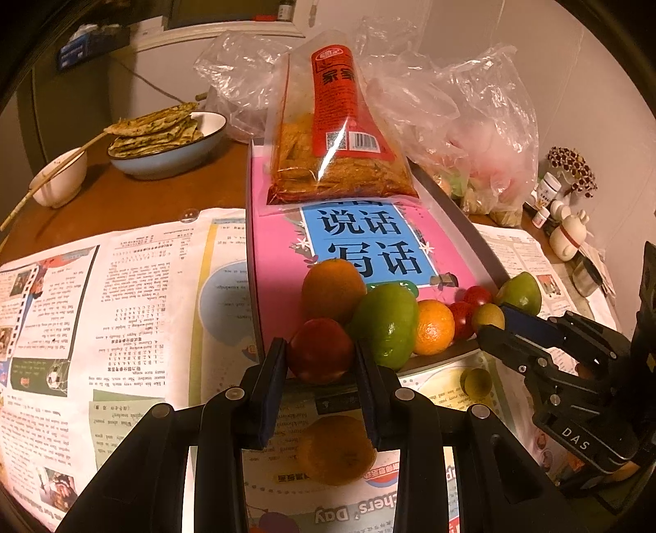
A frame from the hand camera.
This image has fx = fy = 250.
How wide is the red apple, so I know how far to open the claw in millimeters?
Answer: 30mm.
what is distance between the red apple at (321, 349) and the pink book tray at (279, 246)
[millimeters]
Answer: 121mm.
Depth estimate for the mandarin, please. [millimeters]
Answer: 149mm.
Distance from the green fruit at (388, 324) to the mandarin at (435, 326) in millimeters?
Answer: 45mm.
